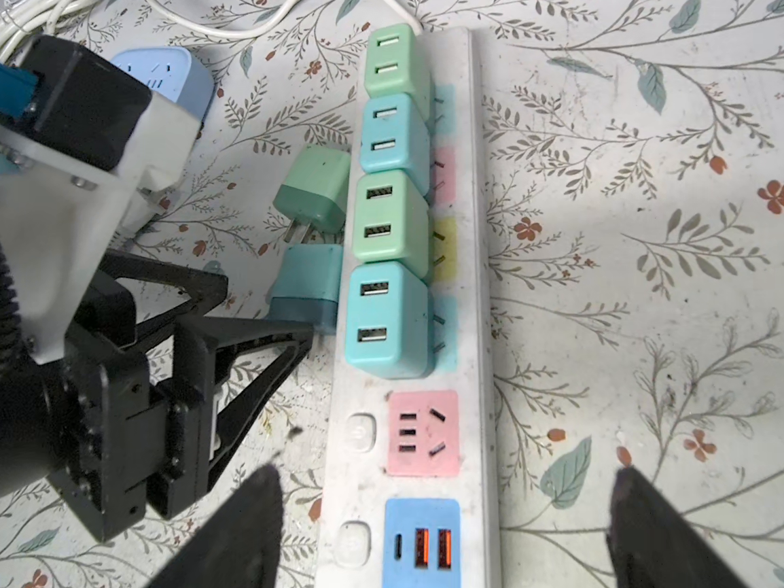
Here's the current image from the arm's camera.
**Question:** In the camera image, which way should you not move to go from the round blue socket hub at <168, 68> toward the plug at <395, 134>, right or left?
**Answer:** left

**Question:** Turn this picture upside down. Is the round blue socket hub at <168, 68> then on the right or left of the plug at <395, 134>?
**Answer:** right

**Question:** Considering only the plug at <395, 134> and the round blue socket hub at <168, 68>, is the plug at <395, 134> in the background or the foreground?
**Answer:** the foreground

